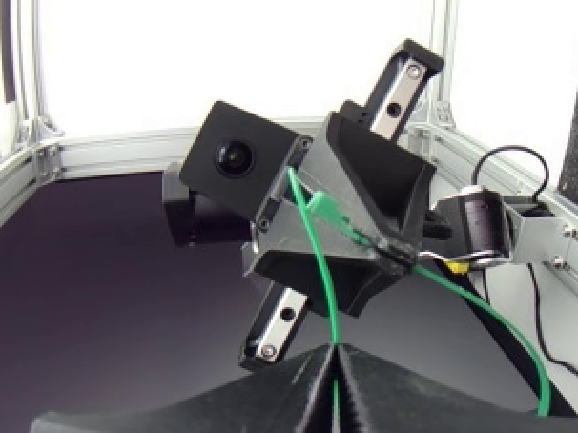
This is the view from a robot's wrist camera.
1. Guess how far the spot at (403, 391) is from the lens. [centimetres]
approx. 6 cm
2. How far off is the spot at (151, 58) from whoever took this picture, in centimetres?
approx. 70 cm
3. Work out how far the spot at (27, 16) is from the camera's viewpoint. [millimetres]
approx. 597 mm
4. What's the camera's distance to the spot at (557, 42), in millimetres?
approx. 430 mm
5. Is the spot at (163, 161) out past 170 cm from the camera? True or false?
false
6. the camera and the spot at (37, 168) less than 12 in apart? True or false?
false
